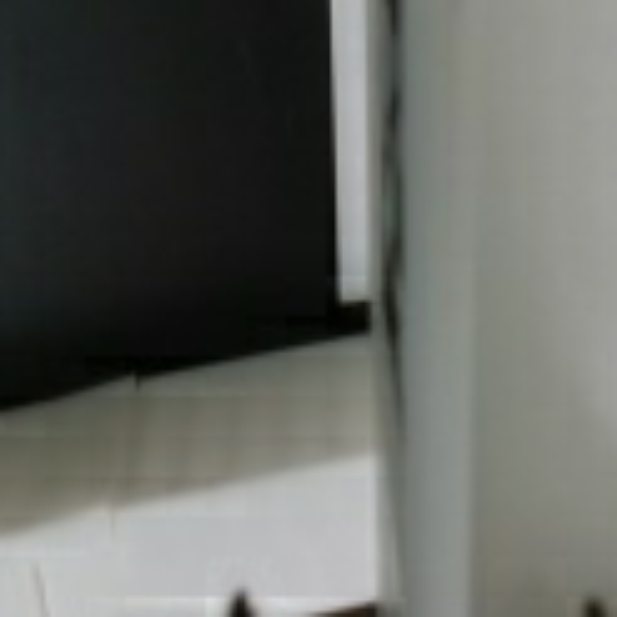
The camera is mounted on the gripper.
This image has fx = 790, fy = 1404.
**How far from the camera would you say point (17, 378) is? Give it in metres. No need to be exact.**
Relative to the camera, point (17, 378) sits at a depth of 0.18 m.

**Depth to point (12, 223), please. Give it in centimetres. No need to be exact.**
From the lens, point (12, 223) is about 18 cm away.

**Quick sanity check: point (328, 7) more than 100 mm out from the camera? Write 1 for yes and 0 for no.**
1

